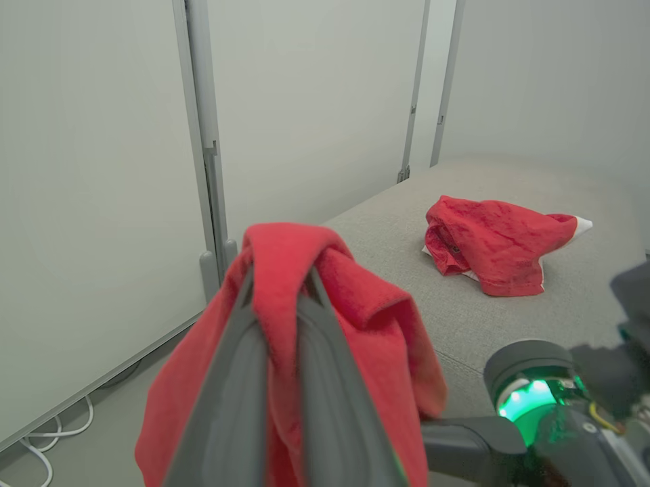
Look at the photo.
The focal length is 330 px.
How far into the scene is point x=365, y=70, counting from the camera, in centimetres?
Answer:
It's about 111.0 cm away.
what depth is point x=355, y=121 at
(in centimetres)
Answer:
Roughly 115.8 cm.
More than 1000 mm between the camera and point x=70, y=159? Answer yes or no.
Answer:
no
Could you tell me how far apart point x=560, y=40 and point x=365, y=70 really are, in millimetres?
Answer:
630 mm
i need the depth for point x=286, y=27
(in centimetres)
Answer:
77.8 cm or so.
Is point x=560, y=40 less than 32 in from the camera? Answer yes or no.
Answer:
no
